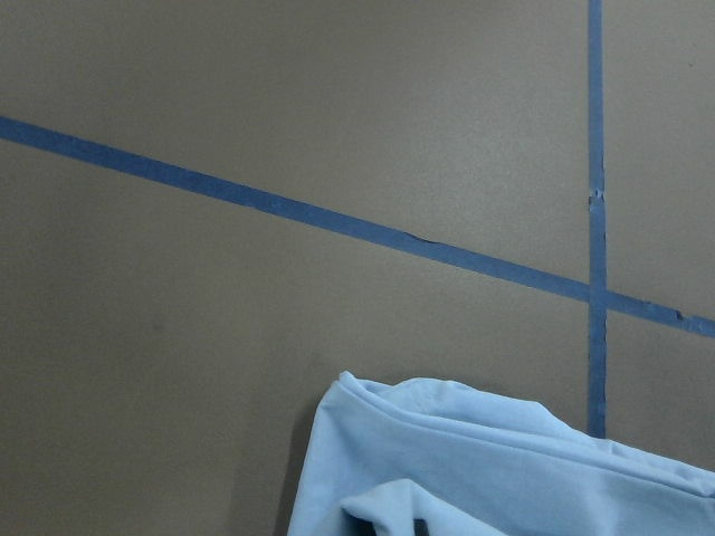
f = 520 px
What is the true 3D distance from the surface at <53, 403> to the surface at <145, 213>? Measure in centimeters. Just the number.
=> 8.2
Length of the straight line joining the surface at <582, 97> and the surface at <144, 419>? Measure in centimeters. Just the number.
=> 28.9
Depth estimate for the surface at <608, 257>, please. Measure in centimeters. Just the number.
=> 27.1
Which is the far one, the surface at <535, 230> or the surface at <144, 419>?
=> surface at <535, 230>
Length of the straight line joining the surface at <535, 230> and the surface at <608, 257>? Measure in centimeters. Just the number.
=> 4.2
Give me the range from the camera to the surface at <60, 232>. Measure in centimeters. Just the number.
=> 20.9
